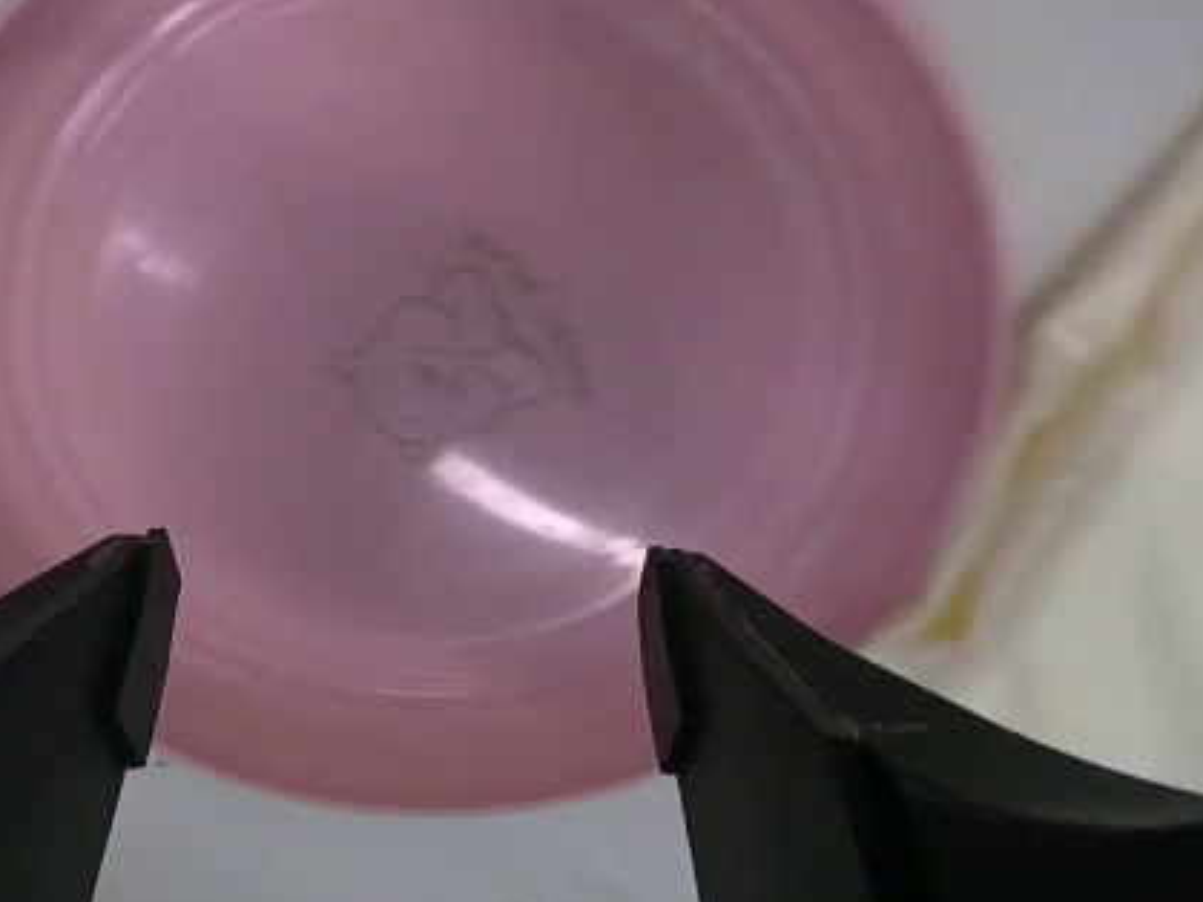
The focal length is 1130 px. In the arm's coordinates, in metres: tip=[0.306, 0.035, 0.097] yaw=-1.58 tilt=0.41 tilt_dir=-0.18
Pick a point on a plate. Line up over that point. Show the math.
Plate: pixel (446, 291)
Spot straight below the gripper: (387, 336)
Error right in the image ≈ 0.011 m
Error up in the image ≈ 0.009 m
Image right, in the arm's axes = (cos(yaw), sin(yaw)) = (cos(-1.58), sin(-1.58)) = (-0.009, -1.000)
Image up, in the arm's axes = (-sin(yaw), cos(yaw)) = (1.000, -0.009)
Move = error right × image right + error up × image up = 0.011 × (-0.009, -1.000) + 0.009 × (1.000, -0.009) = (0.009, -0.011) m
Goal = tip + move = (0.306, 0.035) + (0.009, -0.011) = (0.315, 0.024) m
Distance to move = √(0.009² + (-0.011)²) = 0.014 m
Lined up before moving (within 0.02 m)? 0.014 < 0.02, so yes
